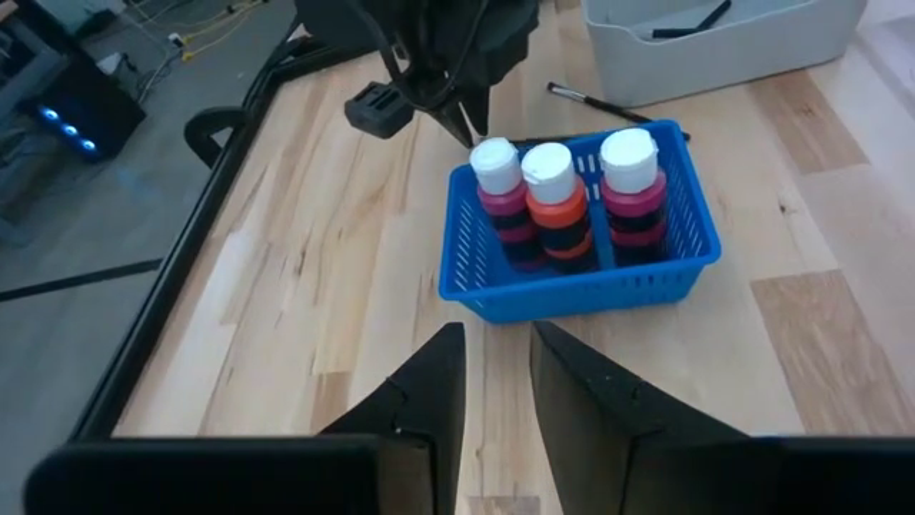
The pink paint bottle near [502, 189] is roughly 0.025 m across.
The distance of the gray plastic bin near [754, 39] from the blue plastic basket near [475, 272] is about 0.263 m.
